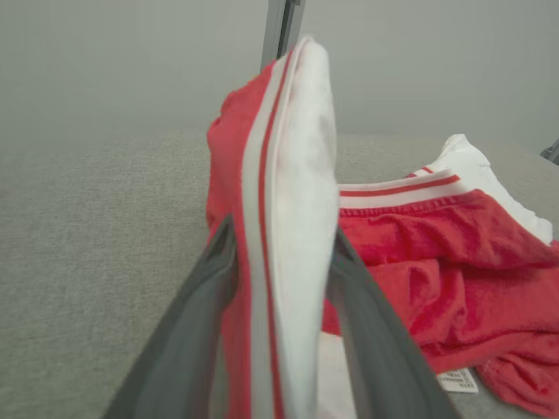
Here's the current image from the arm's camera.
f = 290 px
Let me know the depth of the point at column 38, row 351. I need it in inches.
Somewhere near 4.9 in.
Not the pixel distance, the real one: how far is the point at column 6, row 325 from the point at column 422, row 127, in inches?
approx 32.3 in
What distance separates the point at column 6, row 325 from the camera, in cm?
13.0 cm, roughly.
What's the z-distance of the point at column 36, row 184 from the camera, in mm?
Around 198 mm.
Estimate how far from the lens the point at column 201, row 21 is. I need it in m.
It's 0.464 m away.
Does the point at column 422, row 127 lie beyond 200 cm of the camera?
no
